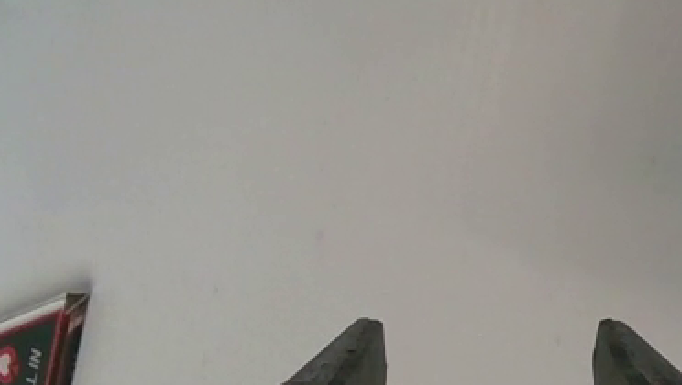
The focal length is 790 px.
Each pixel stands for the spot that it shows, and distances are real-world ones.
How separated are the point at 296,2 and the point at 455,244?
0.100m

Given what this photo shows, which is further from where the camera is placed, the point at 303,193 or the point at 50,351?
the point at 50,351

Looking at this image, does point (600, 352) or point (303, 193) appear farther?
point (303, 193)

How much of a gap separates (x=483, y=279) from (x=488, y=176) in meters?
0.029

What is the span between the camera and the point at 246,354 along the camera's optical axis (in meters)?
0.266

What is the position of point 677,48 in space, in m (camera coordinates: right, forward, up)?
(0.086, 0.194, 0.038)

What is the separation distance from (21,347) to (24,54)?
11.7 centimetres

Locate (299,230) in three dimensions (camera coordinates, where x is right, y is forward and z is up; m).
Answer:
(-0.012, 0.259, -0.012)

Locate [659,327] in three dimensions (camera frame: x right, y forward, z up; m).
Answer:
(0.080, 0.188, -0.034)

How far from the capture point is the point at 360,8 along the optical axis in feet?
0.835

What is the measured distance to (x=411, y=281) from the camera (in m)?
0.232

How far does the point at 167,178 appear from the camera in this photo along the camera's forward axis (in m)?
0.295

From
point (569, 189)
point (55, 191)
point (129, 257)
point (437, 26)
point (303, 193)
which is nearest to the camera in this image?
point (569, 189)

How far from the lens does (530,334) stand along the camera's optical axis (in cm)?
20.8

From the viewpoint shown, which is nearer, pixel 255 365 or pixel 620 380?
pixel 620 380

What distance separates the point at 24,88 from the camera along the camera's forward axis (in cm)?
34.7

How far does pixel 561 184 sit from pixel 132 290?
0.539 ft

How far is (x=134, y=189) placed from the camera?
304 mm

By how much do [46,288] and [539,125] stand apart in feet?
0.677

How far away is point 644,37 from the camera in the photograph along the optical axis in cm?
20.0

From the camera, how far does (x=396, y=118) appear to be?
0.793 ft

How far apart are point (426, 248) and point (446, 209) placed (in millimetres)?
13

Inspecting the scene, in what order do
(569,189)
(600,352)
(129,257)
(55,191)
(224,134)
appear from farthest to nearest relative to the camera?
(55,191) > (129,257) > (224,134) > (569,189) > (600,352)
